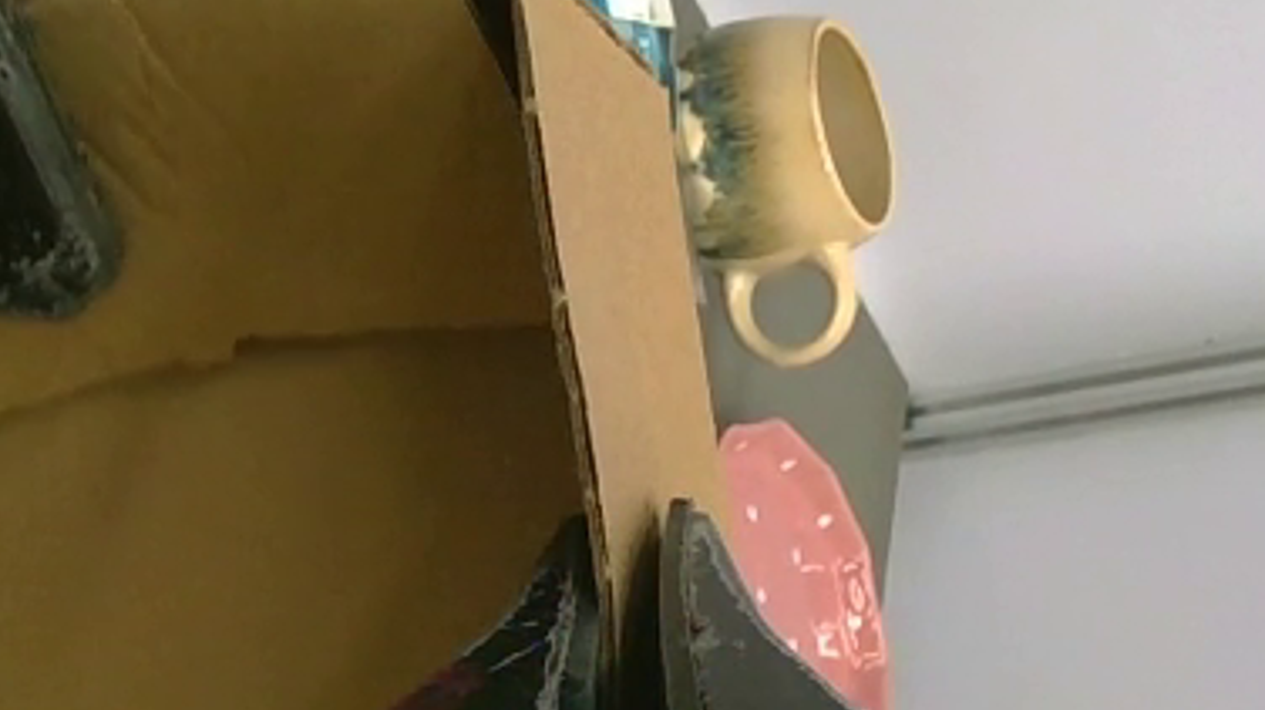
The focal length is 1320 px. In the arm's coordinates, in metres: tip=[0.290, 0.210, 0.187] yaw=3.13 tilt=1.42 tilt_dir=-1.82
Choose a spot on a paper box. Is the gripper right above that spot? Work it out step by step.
Paper box: pixel (163, 536)
Going straight down, the gripper lands at: (85, 628)
Error right in the image ≈ 0.002 m
Error up in the image ≈ 0.012 m
Image right, in the arm's axes = (cos(yaw), sin(yaw)) = (cos(3.13), sin(3.13)) = (-1.000, 0.012)
Image up, in the arm's axes = (-sin(yaw), cos(yaw)) = (-0.012, -1.000)
Move = error right * image right + error up * image up = 0.002 * (-1.000, 0.012) + 0.012 * (-0.012, -1.000) = (-0.002, -0.012) m
Target = tip + move = (0.290, 0.210) + (-0.002, -0.012) = (0.288, 0.198) m
Distance to move = sqrt((-0.002)^2 + (-0.012)^2) = 0.012 m
Lined up (within 0.02 m)? 0.012 < 0.02, so yes
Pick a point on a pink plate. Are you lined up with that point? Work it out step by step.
Pink plate: pixel (795, 536)
Going straight down, the gripper lands at: (85, 628)
Error right in the image ≈ 0.392 m
Error up in the image ≈ 0.122 m
Image right, in the arm's axes = (cos(yaw), sin(yaw)) = (cos(3.13), sin(3.13)) = (-1.000, 0.012)
Image up, in the arm's axes = (-sin(yaw), cos(yaw)) = (-0.012, -1.000)
Move = error right * image right + error up * image up = 0.392 * (-1.000, 0.012) + 0.122 * (-0.012, -1.000) = (-0.393, -0.117) m
Target = tip + move = (0.290, 0.210) + (-0.393, -0.117) = (-0.103, 0.093) m
Distance to move = sqrt((-0.393)^2 + (-0.117)^2) = 0.410 m
Lined up (within 0.02 m)? 0.410 >= 0.02, so no
